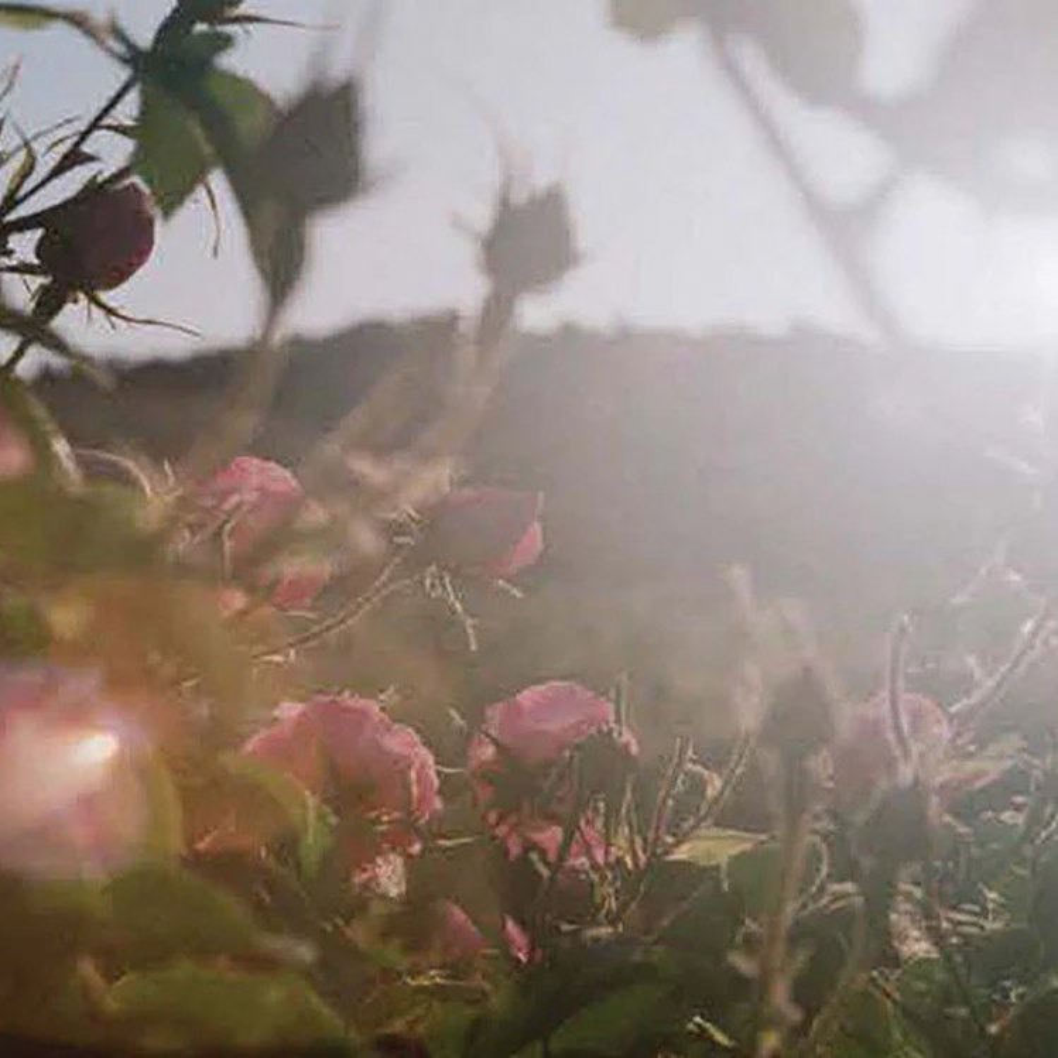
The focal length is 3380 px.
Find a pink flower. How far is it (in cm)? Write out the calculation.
Pixel: (356, 770)
Endpoints: (280, 708), (423, 824)
Size in the image = sqrt((423 - 280)^2 + (824 - 708)^2) = 184 px
Actual size: about 6.2 cm
Distance = focal length * actual size / size in the image = 3380 * 6.2 / 184 = 113.9 cm
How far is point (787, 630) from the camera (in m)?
0.90
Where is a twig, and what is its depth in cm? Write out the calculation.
Pixel: (343, 613)
Endpoints: (254, 660), (413, 577)
Size in the image = sqrt((413 - 254)^2 + (660 - 577)^2) = 179 px
Actual size: about 5.6 cm
Distance = focal length * actual size / size in the image = 3380 * 5.6 / 179 = 105.7 cm
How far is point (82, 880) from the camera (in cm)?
82.3
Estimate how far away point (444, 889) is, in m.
1.13
